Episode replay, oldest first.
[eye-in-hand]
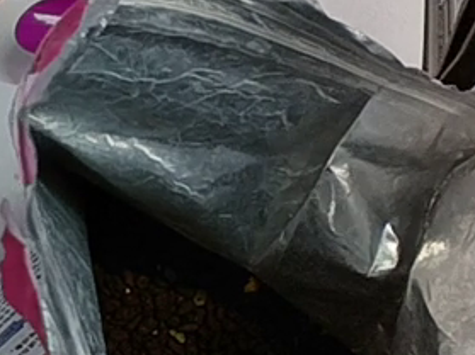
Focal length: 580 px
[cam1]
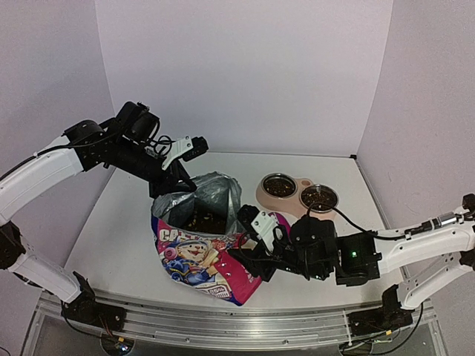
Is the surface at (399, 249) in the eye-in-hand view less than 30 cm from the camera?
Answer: Yes
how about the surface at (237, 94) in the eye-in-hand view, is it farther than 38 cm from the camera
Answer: No
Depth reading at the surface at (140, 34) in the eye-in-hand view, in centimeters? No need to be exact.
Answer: 13
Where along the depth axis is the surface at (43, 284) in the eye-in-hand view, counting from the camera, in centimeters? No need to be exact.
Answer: 8
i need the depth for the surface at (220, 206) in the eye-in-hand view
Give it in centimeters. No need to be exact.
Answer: 19
